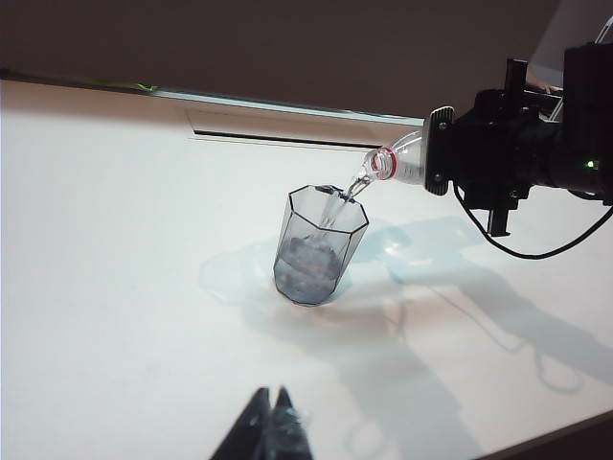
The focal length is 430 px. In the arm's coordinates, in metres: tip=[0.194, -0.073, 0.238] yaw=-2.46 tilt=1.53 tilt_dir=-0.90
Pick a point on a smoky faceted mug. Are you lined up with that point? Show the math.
Smoky faceted mug: at (316, 251)
Spot straight below the gripper: below the image
Gap right in the image ≈ 0.041 m
Gap up in the image ≈ 0.279 m
Image right, in the arm's axes = (cos(yaw), sin(yaw)) = (cos(-2.46), sin(-2.46)) = (-0.777, -0.630)
Image up, in the arm's axes = (-sin(yaw), cos(yaw)) = (0.630, -0.777)
Move = gap right * image right + gap up * image up = 0.041 * (-0.777, -0.630) + 0.279 * (0.630, -0.777) = (0.144, -0.243) m
New position = tip + move = (0.194, -0.073) + (0.144, -0.243) = (0.338, -0.316) m
Distance to move = sqrt(0.144^2 + (-0.243)^2) = 0.282 m
Lined up (within 0.02 m)? 0.282 >= 0.02, so no
